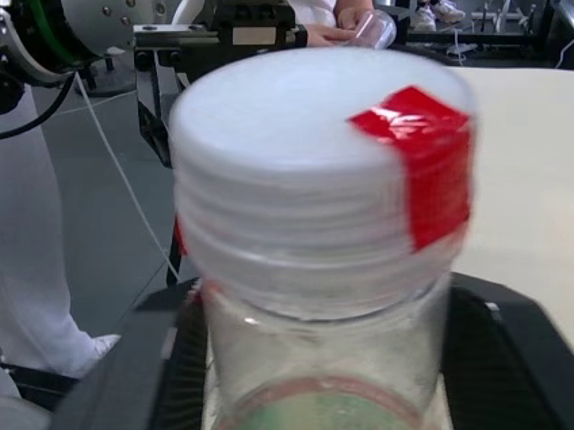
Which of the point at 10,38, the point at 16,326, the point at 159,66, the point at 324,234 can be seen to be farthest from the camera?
the point at 16,326

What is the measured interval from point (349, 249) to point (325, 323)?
0.042 feet

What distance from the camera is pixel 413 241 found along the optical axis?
0.064 m

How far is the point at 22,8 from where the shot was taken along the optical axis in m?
0.328

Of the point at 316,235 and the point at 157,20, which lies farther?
the point at 157,20

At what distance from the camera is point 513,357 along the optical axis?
6.5cm

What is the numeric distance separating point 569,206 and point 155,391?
39.4 centimetres

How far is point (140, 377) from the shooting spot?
6.2 cm

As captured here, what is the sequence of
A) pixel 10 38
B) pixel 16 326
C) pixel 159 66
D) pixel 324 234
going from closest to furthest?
pixel 324 234, pixel 159 66, pixel 10 38, pixel 16 326

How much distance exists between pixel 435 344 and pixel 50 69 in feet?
1.116

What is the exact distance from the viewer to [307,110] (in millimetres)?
65

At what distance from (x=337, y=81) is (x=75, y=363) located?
1114 mm

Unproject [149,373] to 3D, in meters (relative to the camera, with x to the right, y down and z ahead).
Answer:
(-0.017, 0.019, 0.063)

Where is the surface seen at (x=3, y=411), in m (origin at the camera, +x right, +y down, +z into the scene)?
(-0.212, 0.146, 0.377)

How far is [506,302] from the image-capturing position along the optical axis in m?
0.074

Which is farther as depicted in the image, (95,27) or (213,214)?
(95,27)

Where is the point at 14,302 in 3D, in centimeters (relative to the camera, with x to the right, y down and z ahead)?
(-48.0, 15.3, 90.7)

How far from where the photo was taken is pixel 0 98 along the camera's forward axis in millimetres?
345

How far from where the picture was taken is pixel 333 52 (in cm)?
8.8

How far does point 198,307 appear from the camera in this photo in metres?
0.083

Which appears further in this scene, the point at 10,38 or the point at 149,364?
the point at 10,38

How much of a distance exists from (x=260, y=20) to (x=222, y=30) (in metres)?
0.017
